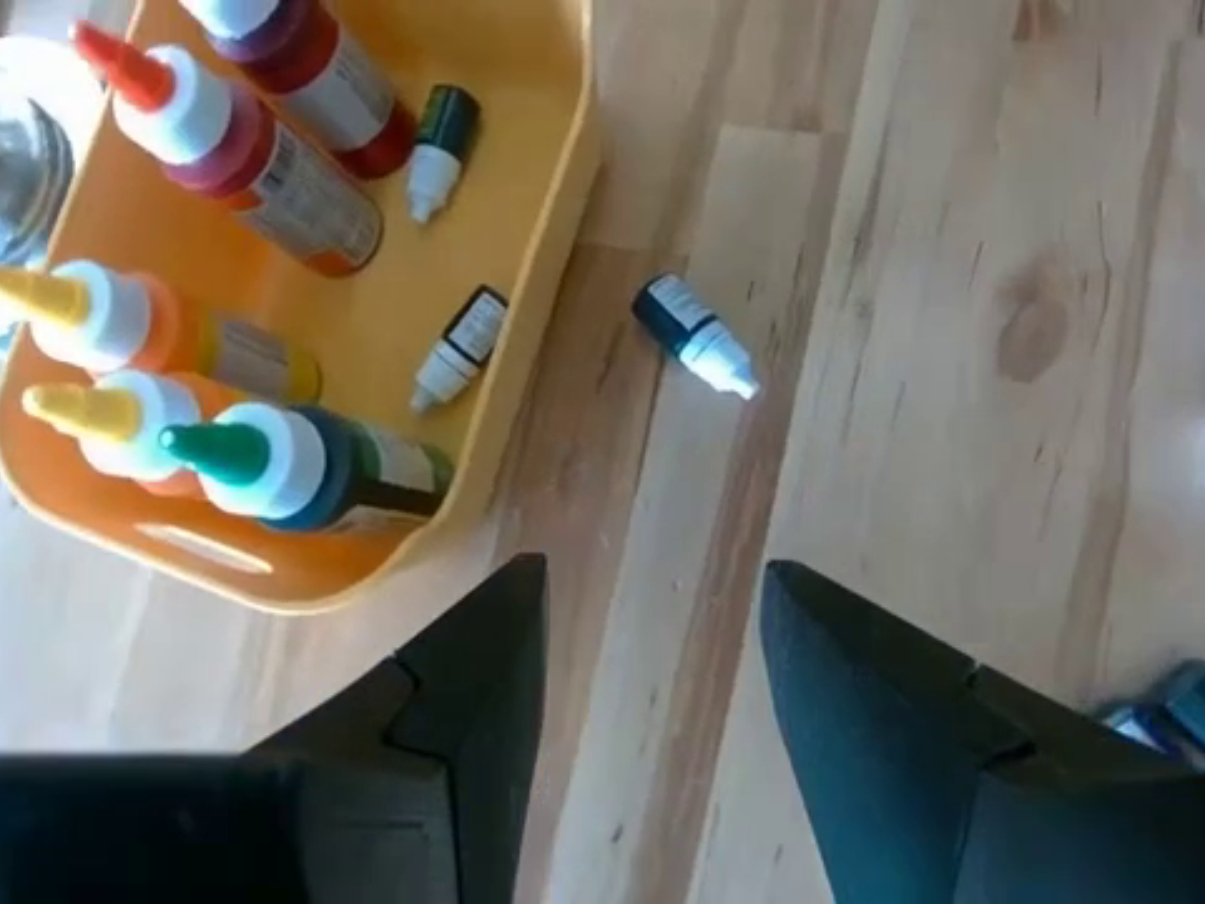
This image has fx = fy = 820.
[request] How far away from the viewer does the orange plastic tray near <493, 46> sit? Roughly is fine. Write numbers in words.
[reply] two hundred eighty-four millimetres
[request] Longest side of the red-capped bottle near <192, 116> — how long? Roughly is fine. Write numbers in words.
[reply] one hundred thirteen millimetres
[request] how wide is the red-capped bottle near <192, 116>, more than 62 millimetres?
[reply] no
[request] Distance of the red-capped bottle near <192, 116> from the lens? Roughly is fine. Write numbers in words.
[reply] two hundred twenty-one millimetres
